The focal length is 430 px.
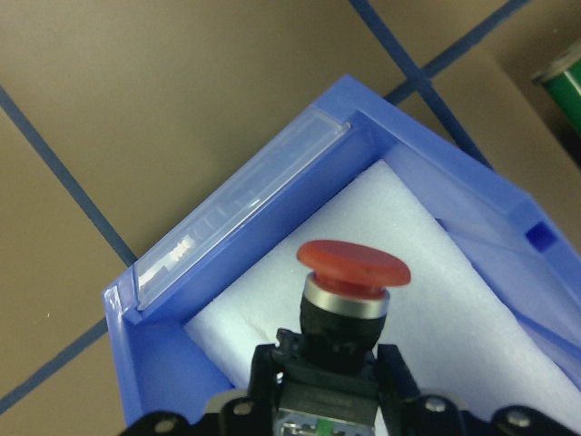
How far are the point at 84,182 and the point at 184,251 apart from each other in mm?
120

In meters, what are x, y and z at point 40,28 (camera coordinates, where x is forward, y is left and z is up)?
(0.297, 0.182, 0.135)

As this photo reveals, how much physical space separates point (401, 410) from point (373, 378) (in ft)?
0.094

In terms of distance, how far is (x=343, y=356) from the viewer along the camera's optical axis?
0.143 meters

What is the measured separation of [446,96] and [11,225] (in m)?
0.329

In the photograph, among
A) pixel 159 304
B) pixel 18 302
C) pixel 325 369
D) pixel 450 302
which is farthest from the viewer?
pixel 18 302

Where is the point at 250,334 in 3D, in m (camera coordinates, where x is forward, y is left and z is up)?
(0.289, 0.033, -0.079)

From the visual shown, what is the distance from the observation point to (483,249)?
23.1 cm

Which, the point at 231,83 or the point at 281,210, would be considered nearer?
the point at 281,210

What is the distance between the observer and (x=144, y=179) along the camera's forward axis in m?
0.306

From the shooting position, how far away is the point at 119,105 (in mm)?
301

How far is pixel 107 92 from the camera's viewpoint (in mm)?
300

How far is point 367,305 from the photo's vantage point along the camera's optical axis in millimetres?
142

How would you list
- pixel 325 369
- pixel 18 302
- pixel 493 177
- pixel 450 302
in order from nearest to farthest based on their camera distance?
pixel 325 369 → pixel 493 177 → pixel 450 302 → pixel 18 302

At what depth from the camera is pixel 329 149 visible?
0.224m

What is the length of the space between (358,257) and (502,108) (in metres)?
0.199

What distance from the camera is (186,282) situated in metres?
0.241

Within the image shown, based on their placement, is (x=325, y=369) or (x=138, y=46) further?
(x=138, y=46)

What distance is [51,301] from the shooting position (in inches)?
12.65

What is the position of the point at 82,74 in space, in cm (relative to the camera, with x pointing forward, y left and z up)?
(29.9, 15.3, 10.3)

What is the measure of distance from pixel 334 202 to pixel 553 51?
17.7 cm

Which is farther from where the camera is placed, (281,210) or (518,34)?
(518,34)

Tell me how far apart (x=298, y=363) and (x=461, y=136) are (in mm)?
212
